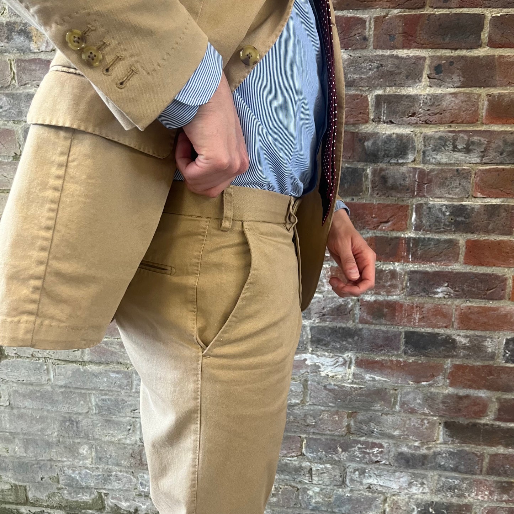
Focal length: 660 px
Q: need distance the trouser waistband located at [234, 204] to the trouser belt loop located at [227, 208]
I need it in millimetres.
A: Roughly 14 millimetres.
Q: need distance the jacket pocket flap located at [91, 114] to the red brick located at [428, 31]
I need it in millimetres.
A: Roughly 726 millimetres.
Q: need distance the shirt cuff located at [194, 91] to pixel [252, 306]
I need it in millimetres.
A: Roughly 293 millimetres.
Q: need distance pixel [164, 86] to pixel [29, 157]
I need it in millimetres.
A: Roughly 178 millimetres.
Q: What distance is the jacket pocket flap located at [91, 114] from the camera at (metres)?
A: Roughly 0.767 metres.
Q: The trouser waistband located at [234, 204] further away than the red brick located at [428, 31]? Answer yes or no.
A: No.
